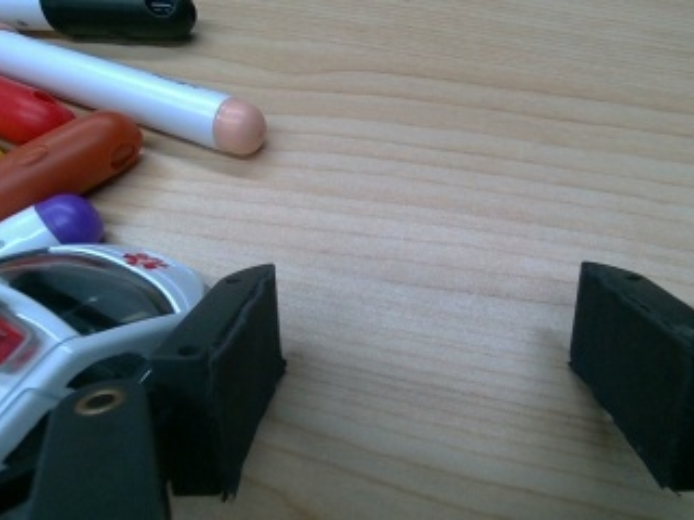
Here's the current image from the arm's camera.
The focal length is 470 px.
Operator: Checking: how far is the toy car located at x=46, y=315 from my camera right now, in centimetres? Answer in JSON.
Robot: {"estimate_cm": 8.4}
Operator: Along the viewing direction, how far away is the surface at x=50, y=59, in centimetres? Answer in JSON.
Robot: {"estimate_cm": 14.3}
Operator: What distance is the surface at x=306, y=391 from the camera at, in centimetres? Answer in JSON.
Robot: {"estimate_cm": 10.5}
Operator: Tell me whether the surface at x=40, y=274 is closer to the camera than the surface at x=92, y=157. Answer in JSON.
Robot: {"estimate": true}
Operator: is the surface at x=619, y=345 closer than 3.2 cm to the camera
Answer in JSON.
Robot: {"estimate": false}
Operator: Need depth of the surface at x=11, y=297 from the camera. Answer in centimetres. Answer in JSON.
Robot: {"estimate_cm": 8.4}
